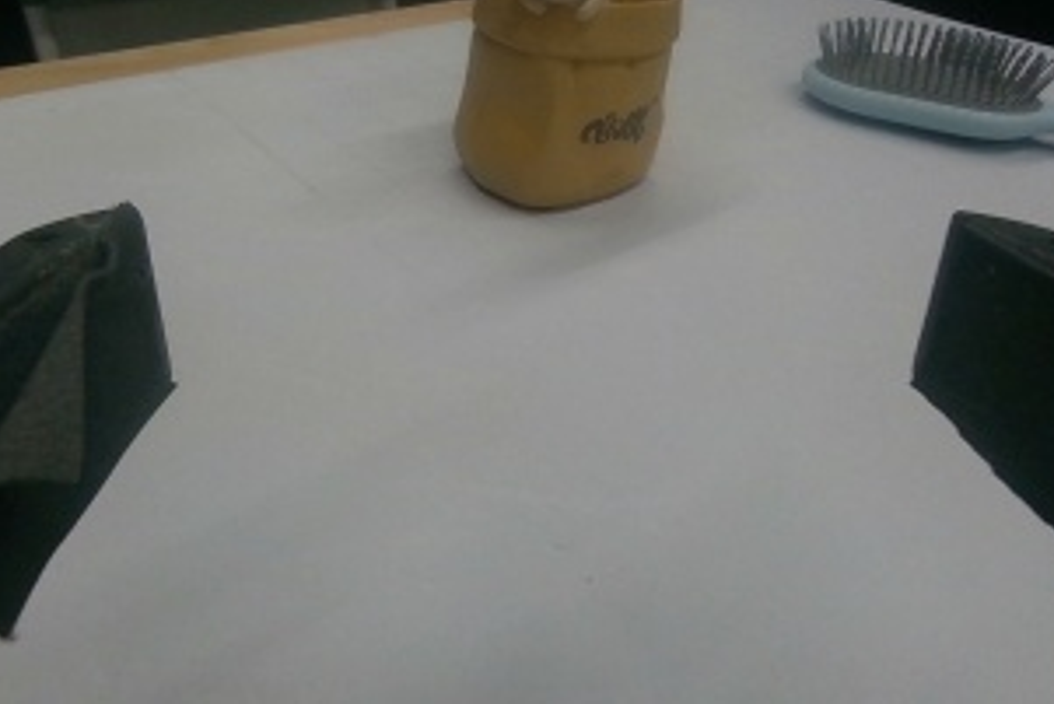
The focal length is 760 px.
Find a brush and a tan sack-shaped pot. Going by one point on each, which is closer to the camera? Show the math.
Brush: pixel (950, 82), depth ≈ 38.8 cm
Tan sack-shaped pot: pixel (558, 124), depth ≈ 27.3 cm
Compare the depths: 27.3 < 38.8
Answer: tan sack-shaped pot
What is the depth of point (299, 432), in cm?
19.5
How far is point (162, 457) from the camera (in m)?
0.185
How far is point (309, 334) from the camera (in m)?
0.227
